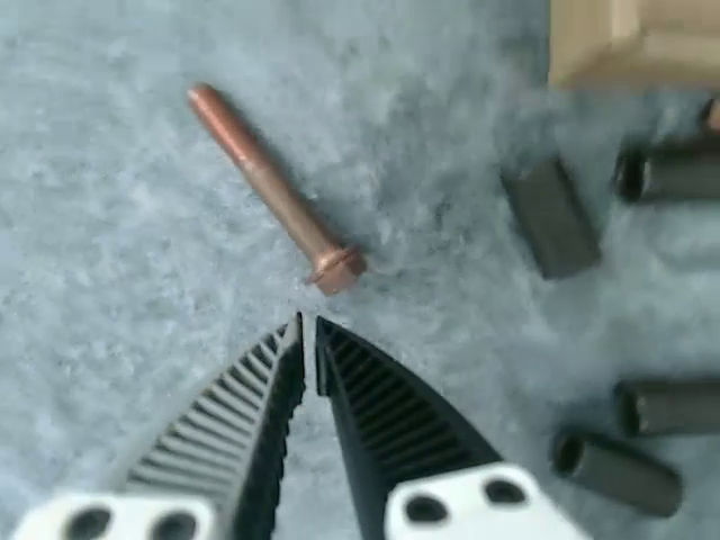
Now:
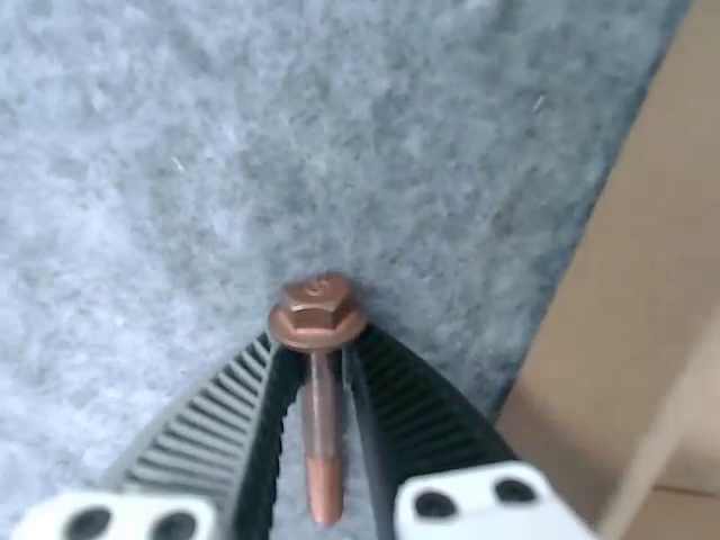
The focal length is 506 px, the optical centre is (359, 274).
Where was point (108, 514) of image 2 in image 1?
on the gripper
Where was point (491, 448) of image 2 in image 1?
on the gripper
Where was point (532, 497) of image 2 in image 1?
on the gripper
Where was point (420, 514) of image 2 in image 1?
on the gripper
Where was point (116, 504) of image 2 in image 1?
on the gripper
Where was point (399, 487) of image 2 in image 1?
on the gripper
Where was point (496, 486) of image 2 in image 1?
on the gripper
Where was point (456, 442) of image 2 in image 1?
on the gripper
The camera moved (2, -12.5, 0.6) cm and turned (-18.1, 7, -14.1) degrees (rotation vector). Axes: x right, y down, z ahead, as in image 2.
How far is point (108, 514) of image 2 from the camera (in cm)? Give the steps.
In image 1: it moves with the camera, so can't triangulate
Depth ≈ 6.9 cm
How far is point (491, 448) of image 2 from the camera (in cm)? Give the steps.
In image 1: it moves with the camera, so can't triangulate
Depth ≈ 8.4 cm
